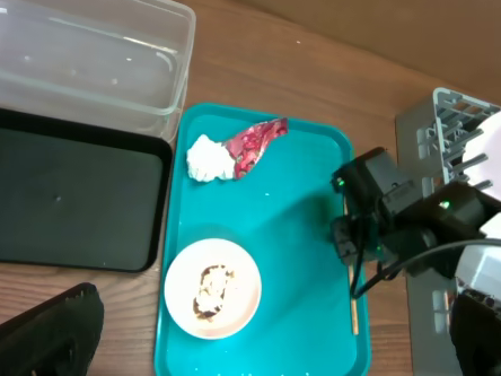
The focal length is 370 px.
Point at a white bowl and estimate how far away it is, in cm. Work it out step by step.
Position in the image: (211, 252)
Edges: (177, 324), (247, 254)
Size in the image = sqrt((247 - 177)^2 + (324 - 254)^2) = 99 px
Actual size ≈ 12.0 cm
Distance from the camera = focal length * actual size / size in the image = 370 * 12.0 / 99 = 44.8 cm
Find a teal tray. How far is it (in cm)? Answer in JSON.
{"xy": [269, 211], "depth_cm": 57.0}
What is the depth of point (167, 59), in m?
0.600
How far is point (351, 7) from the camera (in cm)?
68.6
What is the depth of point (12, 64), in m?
0.509
